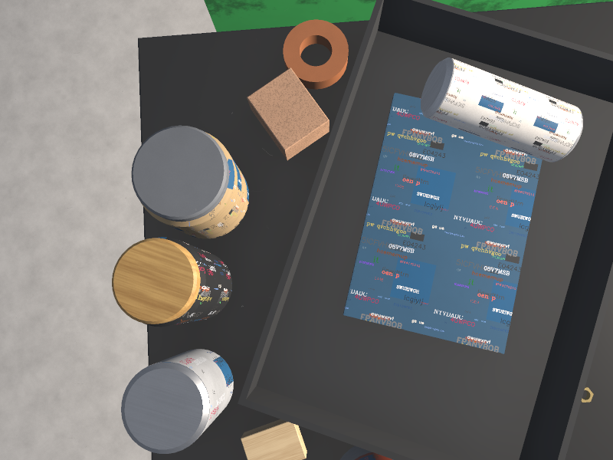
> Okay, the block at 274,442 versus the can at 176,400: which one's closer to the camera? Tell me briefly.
Pretty sure it's the can.
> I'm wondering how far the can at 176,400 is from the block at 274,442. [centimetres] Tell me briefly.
Estimated: 12.7 centimetres.
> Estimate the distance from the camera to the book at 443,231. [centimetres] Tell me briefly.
The camera is 53.0 centimetres from the book at 443,231.
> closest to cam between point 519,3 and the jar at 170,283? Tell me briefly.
Pretty sure it's the jar at 170,283.
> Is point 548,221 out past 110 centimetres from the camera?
no
